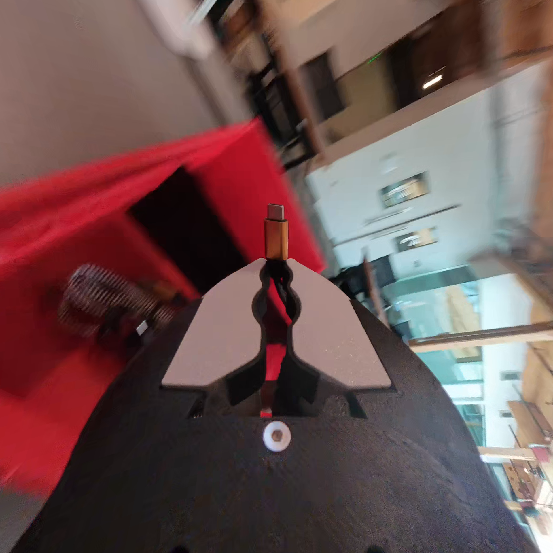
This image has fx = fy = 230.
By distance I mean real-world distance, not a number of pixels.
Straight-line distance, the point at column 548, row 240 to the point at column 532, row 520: 15.7ft.
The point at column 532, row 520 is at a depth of 13.1ft.
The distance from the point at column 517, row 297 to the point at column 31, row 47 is 21.5ft.
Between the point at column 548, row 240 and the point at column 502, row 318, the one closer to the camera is the point at column 548, row 240.
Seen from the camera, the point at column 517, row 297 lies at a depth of 14.8ft.
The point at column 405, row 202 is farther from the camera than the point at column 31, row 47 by 14.1ft.
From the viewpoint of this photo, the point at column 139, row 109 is 0.8ft away.
